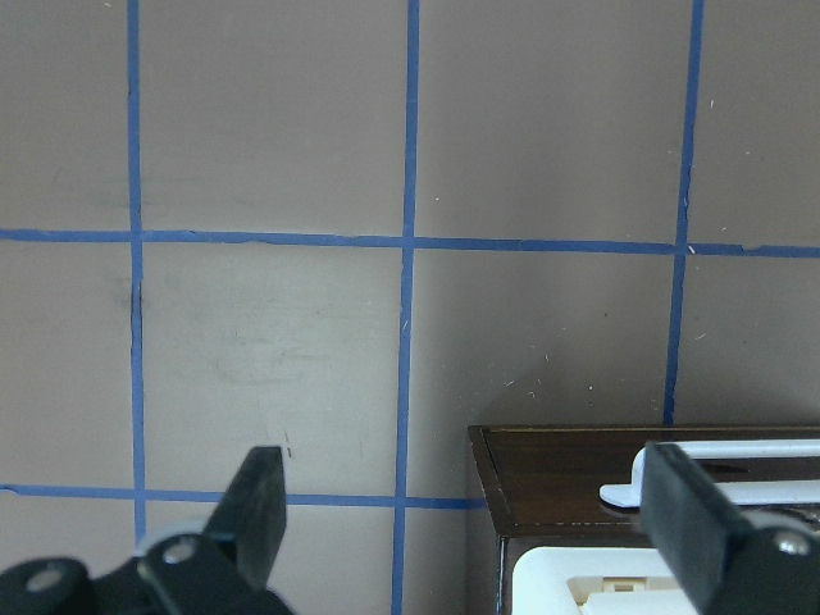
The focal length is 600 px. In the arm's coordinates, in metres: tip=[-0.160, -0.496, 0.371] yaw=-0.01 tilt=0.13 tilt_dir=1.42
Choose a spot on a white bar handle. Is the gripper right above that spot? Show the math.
White bar handle: at (775, 492)
Where the gripper would land: (435, 318)
Offset right in the picture: about 0.198 m
Offset up in the picture: about -0.089 m
Picture right, in the arm's axes = (cos(yaw), sin(yaw)) = (cos(-0.01), sin(-0.01)) = (1.000, -0.010)
Picture up, in the arm's axes = (-sin(yaw), cos(yaw)) = (0.010, 1.000)
Move = offset right * picture right + offset up * picture up = 0.198 * (1.000, -0.010) + (-0.089) * (0.010, 1.000) = (0.197, -0.091) m
New position = tip + move = (-0.160, -0.496) + (0.197, -0.091) = (0.037, -0.587) m
Distance to move = sqrt(0.197^2 + (-0.091)^2) = 0.217 m
Lined up (within 0.02 m)? 0.217 >= 0.02, so no
